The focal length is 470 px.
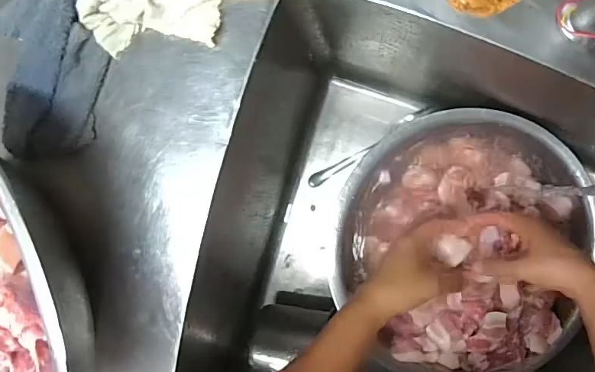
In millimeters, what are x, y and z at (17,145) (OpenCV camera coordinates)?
(-283, -43, 408)

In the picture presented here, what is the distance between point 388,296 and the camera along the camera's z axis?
0.48m

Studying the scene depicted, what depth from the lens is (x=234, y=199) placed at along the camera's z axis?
596mm

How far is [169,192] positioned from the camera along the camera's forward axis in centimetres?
40.8

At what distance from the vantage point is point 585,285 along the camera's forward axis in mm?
385

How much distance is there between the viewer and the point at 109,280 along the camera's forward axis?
1.374 ft

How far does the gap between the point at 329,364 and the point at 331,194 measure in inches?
14.02

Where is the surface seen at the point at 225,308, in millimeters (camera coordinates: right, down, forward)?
(-102, 163, 624)

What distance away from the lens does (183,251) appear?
408mm

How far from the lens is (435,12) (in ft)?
1.20

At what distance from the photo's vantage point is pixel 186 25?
390 mm

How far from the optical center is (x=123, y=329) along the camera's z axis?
41.7cm

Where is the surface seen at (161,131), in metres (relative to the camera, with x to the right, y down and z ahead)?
(-0.123, -0.048, 0.407)
